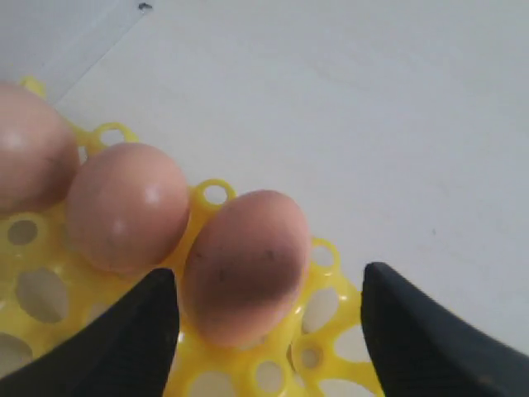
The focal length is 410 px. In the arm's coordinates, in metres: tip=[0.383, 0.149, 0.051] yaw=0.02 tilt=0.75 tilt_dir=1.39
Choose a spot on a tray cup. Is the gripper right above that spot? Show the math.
Tray cup: at (249, 364)
Spot straight below the gripper: (262, 300)
Offset right in the picture ≈ 0.002 m
Offset up in the picture ≈ -0.019 m
Picture right, in the arm's axes = (cos(yaw), sin(yaw)) = (cos(0.02), sin(0.02)) = (1.000, 0.020)
Picture up, in the arm's axes = (-sin(yaw), cos(yaw)) = (-0.020, 1.000)
Move = offset right × picture right + offset up × picture up = 0.002 × (1.000, 0.020) + (-0.019) × (-0.020, 1.000) = (0.002, -0.019) m
New position = tip + move = (0.383, 0.149) + (0.002, -0.019) = (0.385, 0.130) m
Length of the move = √(0.002² + (-0.019)²) = 0.019 m
Lined up (within 0.02 m)? 0.019 < 0.02, so yes
